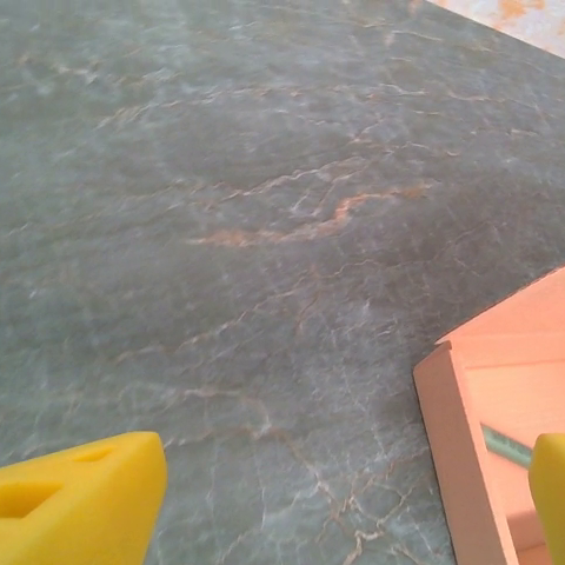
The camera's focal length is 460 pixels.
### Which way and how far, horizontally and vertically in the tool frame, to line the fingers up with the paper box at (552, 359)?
13.6 centimetres to the right; 10.6 centimetres down

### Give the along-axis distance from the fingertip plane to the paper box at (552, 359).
~18.6 centimetres

